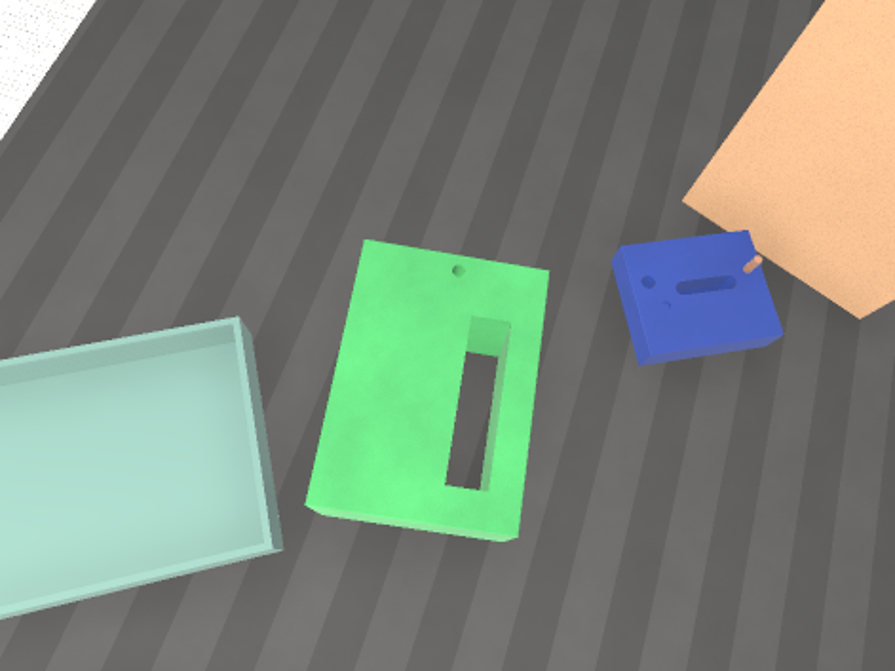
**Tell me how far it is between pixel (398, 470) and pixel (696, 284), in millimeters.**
278 mm

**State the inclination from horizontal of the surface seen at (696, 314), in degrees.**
0°

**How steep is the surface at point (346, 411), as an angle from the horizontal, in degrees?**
0°

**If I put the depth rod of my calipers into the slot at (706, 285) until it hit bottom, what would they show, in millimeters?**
20 mm

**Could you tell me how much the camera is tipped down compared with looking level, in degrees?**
70°

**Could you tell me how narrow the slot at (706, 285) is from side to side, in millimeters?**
11 mm

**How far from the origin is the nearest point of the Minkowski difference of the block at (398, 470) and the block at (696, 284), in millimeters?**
73 mm

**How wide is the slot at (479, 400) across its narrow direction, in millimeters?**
27 mm

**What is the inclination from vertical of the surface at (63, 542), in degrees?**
90°

